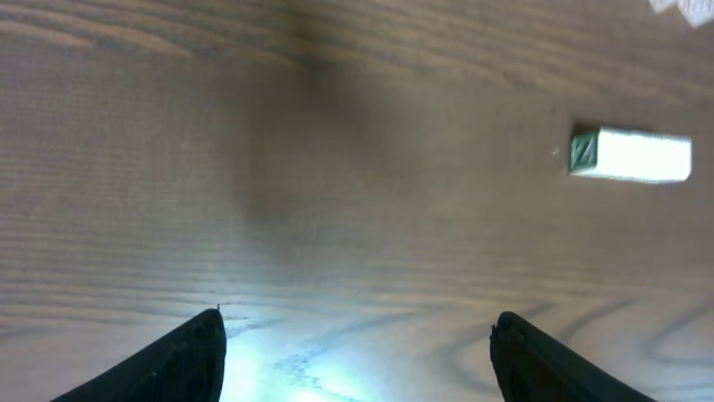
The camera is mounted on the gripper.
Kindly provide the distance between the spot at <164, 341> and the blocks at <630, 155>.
Around 336 millimetres
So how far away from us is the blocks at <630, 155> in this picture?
Around 283 millimetres
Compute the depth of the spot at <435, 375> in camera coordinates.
Around 272 millimetres
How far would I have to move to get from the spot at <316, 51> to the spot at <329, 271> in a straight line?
Around 161 millimetres
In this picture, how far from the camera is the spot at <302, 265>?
Around 256 millimetres
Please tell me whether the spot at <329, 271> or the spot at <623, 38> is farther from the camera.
The spot at <623, 38>
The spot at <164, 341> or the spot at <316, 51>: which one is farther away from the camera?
The spot at <316, 51>
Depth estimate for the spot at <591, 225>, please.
Around 307 millimetres
